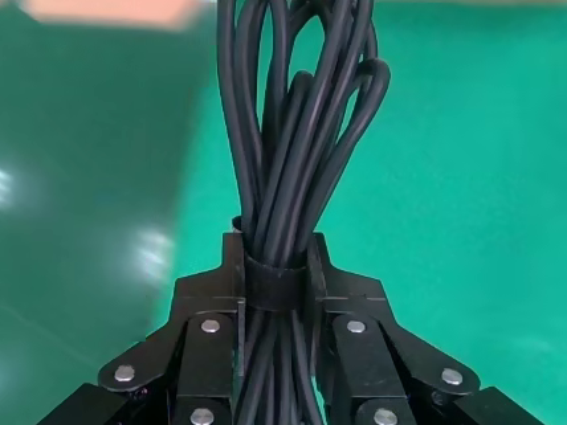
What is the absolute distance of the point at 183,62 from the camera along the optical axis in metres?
0.413

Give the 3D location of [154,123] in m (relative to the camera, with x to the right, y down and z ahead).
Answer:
(-0.097, -0.066, 0.430)

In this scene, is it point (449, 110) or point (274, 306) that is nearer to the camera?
point (274, 306)

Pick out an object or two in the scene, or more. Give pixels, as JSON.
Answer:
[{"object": "data cable", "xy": [293, 77]}]

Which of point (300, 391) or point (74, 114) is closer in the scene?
point (300, 391)

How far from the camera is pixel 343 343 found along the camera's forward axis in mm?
116

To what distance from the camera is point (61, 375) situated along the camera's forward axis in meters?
0.495

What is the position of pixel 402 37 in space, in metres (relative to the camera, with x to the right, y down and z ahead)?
(0.068, -0.102, 0.347)

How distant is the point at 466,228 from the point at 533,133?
0.061 m

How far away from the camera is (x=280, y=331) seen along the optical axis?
153 mm

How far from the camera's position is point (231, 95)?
149 mm

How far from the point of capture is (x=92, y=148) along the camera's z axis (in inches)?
18.04

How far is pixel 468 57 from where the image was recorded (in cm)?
33.2

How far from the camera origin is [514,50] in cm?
32.1

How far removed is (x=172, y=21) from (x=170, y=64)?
2.9cm

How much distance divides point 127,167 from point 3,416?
11.66 inches

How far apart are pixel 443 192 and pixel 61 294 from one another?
13.01 inches

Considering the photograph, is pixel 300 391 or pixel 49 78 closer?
pixel 300 391
